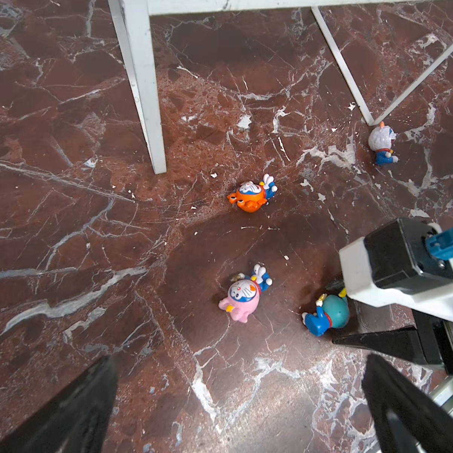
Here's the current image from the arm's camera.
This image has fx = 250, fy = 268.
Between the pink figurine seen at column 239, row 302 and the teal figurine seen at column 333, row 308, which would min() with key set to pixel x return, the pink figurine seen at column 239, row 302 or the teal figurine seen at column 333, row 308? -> The pink figurine
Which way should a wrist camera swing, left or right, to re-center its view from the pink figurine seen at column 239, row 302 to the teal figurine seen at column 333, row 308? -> Right
